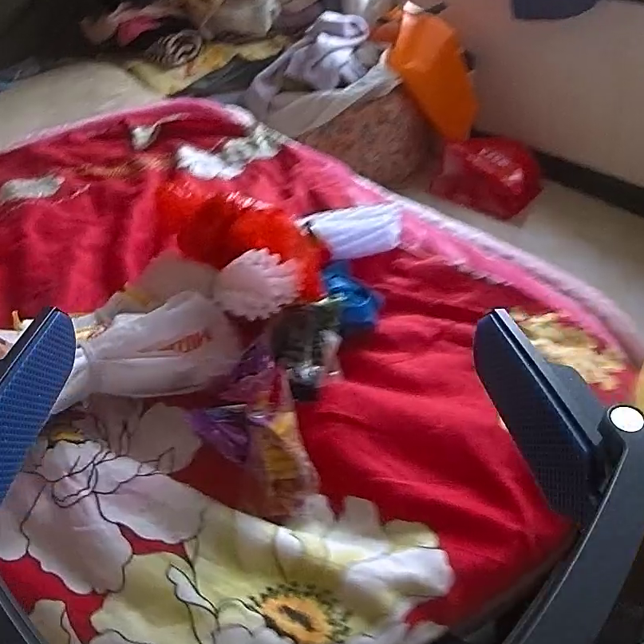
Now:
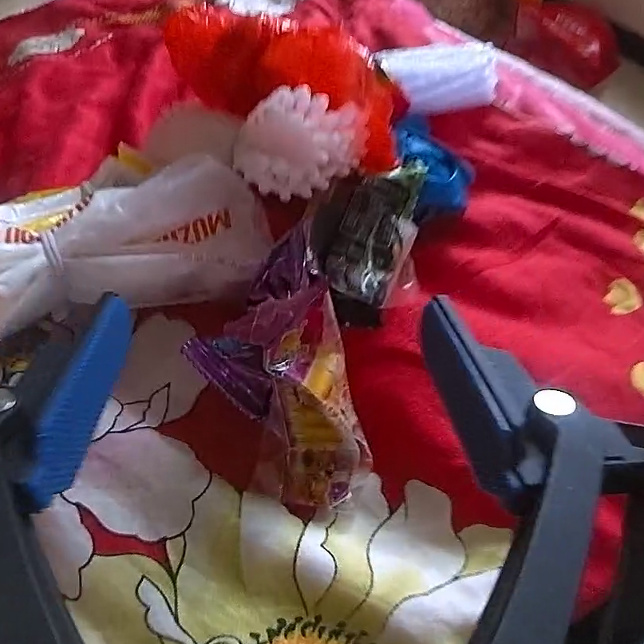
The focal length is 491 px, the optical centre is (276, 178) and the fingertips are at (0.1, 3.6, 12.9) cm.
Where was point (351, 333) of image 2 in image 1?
[299, 405]
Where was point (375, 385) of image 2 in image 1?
[318, 436]
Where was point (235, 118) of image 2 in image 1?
[212, 267]
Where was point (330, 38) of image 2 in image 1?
[279, 216]
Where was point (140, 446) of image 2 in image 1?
[158, 484]
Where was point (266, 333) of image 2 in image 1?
[248, 394]
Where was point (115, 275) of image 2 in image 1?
[134, 372]
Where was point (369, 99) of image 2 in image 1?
[305, 254]
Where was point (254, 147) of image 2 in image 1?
[230, 287]
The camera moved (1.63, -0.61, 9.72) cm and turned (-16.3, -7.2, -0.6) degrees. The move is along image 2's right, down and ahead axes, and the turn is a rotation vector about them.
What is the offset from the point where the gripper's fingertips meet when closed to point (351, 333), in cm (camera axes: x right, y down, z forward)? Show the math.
Same point in image 1: (299, 405)
Lens distortion: too large to triangulate
Estimated depth ~ 17.3 cm
Right of the camera ~ 2.7 cm
Down from the camera ~ 5.7 cm
Offset = (right, down, depth) - fingertips = (2.7, 5.7, 17.3) - (0.1, 3.6, 12.9) = (2.6, 2.1, 4.4) cm
Would the fingertips close on that exact spot? no
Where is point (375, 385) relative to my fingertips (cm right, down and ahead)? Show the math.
Same point in image 1: (318, 436)
Lens distortion: too large to triangulate
Estimated depth ~ 15.9 cm
Right of the camera ~ 3.5 cm
Down from the camera ~ 7.2 cm
Offset = (right, down, depth) - fingertips = (3.5, 7.2, 15.9) - (0.1, 3.6, 12.9) = (3.4, 3.6, 3.0) cm
Would the fingertips close on that exact spot? no
